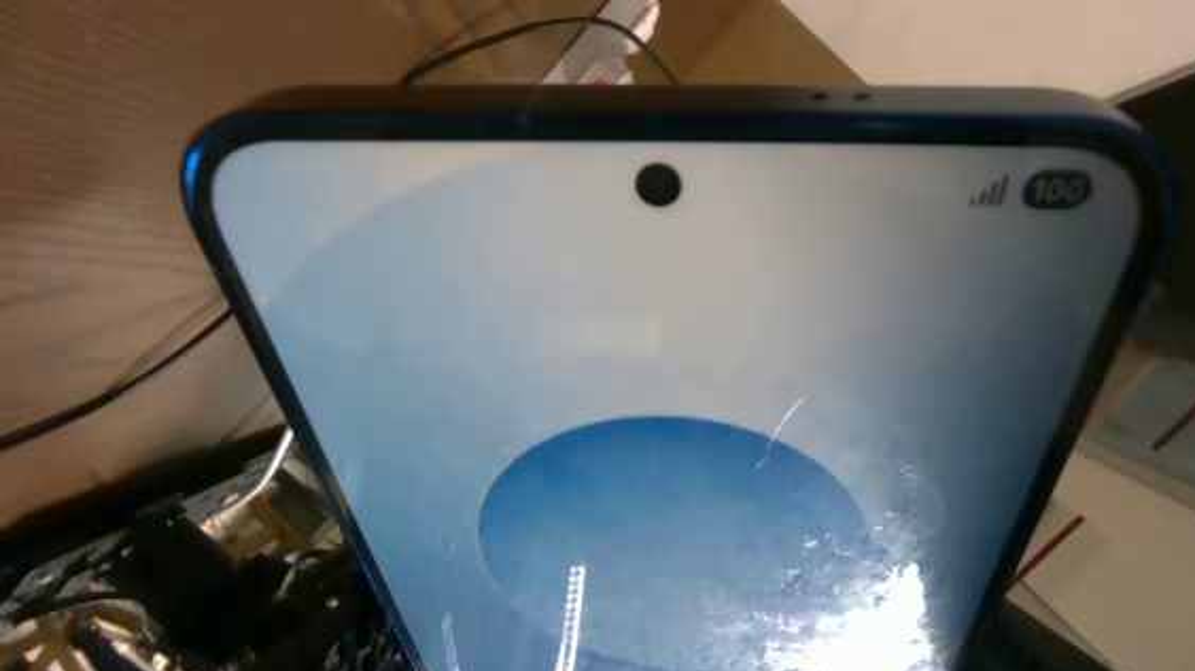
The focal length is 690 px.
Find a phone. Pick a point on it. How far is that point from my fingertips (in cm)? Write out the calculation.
Where the fingertips would meet: pixel (677, 627), depth ≈ 9.5 cm
Phone: pixel (682, 332), depth ≈ 5.8 cm
Ahead = object depth - fingertip depth = 5.8 - 9.5 = -3.7 cm
Right of the fingertips ≈ 0.1 cm
Down from the fingertips ≈ -3.8 cm
Total distance = sqrt(ahead^2 + right^2 + down^2) = sqrt((-3.7)^2 + 0.1^2 + (-3.8)^2) = 5.3 cm
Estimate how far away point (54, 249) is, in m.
0.274
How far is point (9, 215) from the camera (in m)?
0.245
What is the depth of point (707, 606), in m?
0.077
